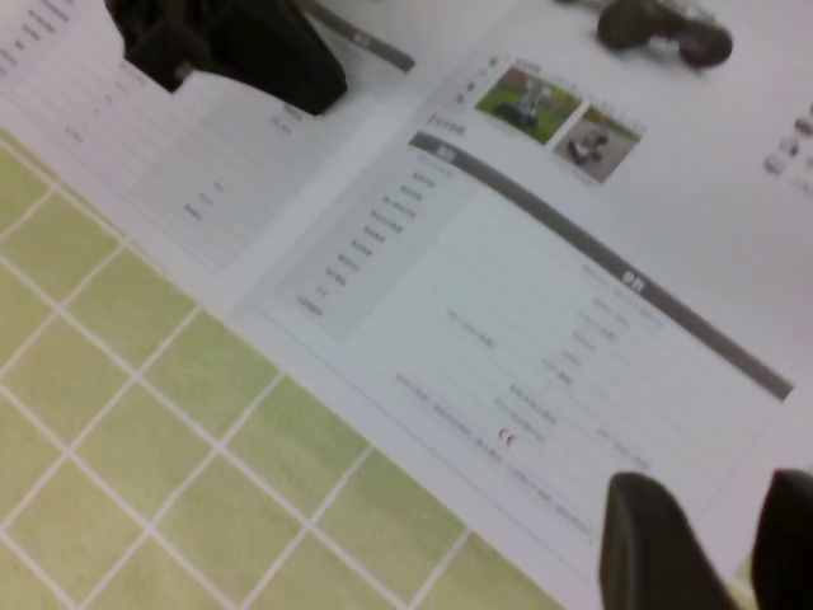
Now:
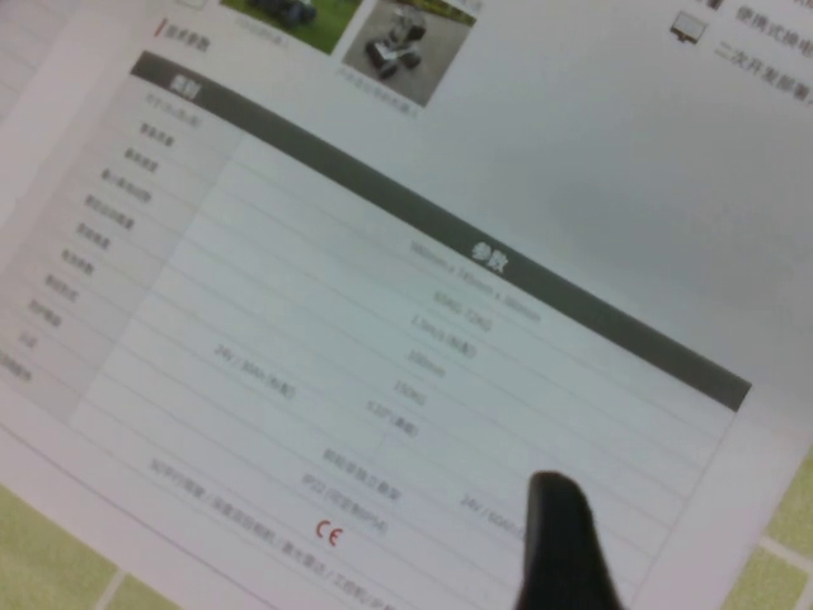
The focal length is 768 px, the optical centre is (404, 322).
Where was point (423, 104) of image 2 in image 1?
[601, 182]
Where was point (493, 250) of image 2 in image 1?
[635, 278]
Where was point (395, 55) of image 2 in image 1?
[587, 151]
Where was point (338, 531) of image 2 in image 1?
[513, 437]
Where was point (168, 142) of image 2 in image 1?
[430, 185]
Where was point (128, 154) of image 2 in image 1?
[403, 189]
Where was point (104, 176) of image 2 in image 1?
[385, 200]
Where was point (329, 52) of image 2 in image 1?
[544, 144]
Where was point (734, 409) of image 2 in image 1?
[781, 400]
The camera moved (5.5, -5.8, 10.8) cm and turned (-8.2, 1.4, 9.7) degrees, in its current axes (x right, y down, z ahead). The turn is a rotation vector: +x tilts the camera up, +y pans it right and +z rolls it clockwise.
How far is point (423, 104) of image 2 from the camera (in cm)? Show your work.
Same point in image 1: (601, 182)
Lens distortion: small
Corrected for the turn = (601, 182) rotated by (8.2, -1.4, -9.7) degrees = (552, 35)
Disparity in x = 552 - 423 = 129 px
Pixels from centre = 552 - 404 = 148 px
Depth = (focal length · move right - pixels from centre · move ahead) / disparity = (768 · 5.5 - 148 · 10.8) / 129 = (4224 - 1598.4) / 129 = 2625.6 / 129 = 20.4 cm
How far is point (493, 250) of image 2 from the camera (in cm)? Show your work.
Same point in image 1: (635, 278)
Lens distortion: small
Corrected for the turn = (635, 278) rotated by (8.2, -1.4, -9.7) degrees = (599, 130)
Disparity in y = 130 - 250 = -120 px
Pixels from centre = 130 - 322 = -192 px
Depth = (focal length · move down - pixels from centre · move ahead) / disparity = (768 · (-5.8) - (-192) · 10.8) / (-120) = (-4454.4 - (-2073.6)) / (-120) = -2380.8 / (-120) = 19.8 cm
